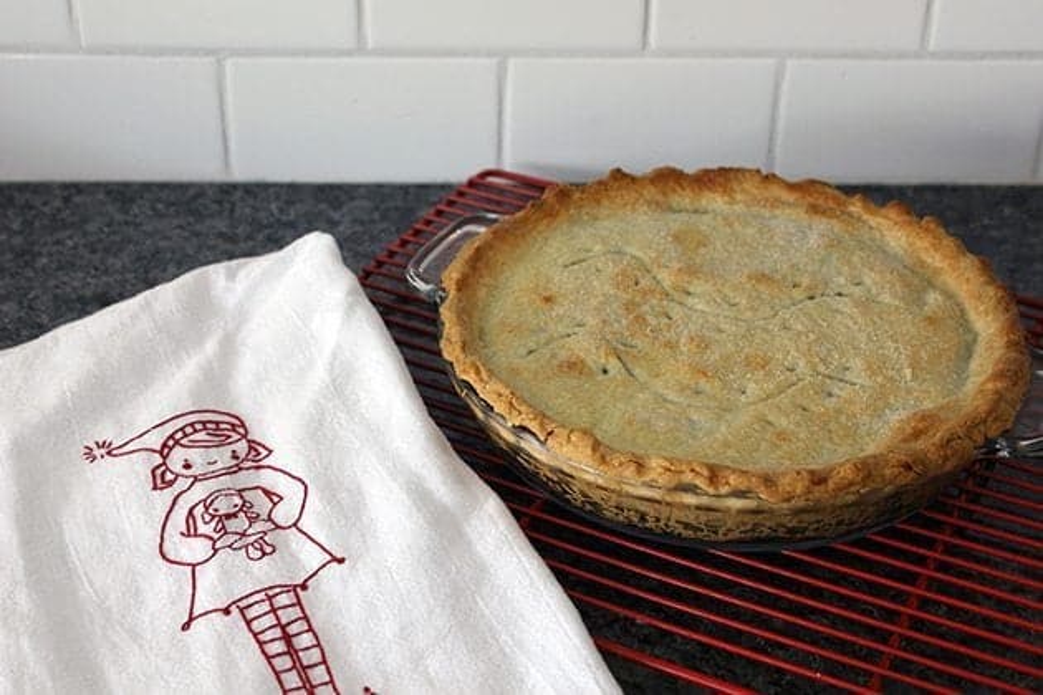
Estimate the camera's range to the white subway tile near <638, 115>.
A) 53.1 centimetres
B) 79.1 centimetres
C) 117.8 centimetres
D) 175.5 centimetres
C

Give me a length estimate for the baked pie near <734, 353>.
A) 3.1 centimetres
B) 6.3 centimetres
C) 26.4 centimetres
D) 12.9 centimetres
C

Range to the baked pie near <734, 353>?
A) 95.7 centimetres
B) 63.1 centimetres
A

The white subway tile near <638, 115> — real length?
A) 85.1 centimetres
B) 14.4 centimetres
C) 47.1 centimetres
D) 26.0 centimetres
B

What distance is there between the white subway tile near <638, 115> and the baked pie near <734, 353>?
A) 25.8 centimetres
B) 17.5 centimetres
A

